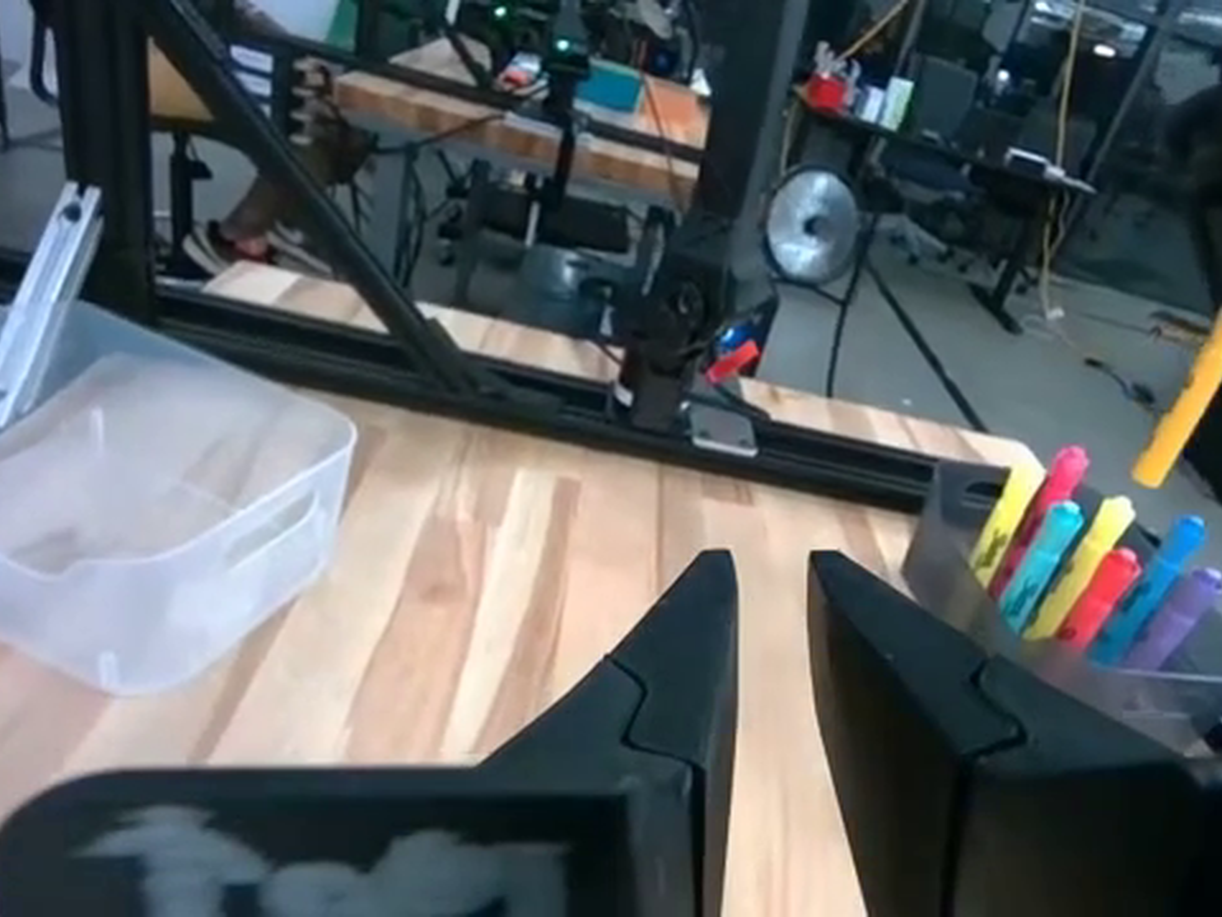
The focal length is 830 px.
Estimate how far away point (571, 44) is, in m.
1.528
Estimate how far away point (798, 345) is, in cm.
335.0
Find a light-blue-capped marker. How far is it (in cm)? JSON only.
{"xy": [1187, 536], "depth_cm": 48.5}
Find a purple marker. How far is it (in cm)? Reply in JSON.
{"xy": [1200, 587], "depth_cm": 43.5}
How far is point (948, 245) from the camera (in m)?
4.807
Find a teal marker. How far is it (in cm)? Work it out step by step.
Pixel: (1062, 523)
Edge pixels: (1007, 621), (1073, 503)
Size in the image = √((1073 - 1007)² + (621 - 503)²) = 135 px
Actual size ≈ 7.9 cm
Distance = focal length · actual size / size in the image = 830 · 7.9 / 135 = 48.6 cm
